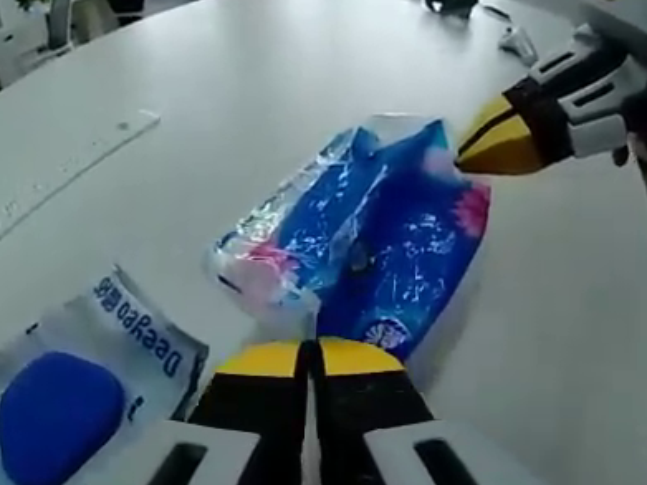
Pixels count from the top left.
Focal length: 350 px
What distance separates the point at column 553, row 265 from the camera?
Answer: Its depth is about 23.6 centimetres.
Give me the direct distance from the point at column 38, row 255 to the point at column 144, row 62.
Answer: Around 43.4 centimetres.
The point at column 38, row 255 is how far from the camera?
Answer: It's about 22.9 centimetres away.
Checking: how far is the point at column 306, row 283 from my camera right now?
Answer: That's 14.0 centimetres.
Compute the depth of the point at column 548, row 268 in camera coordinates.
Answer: It's about 23.5 centimetres away.
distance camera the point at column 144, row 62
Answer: Roughly 49.9 centimetres.
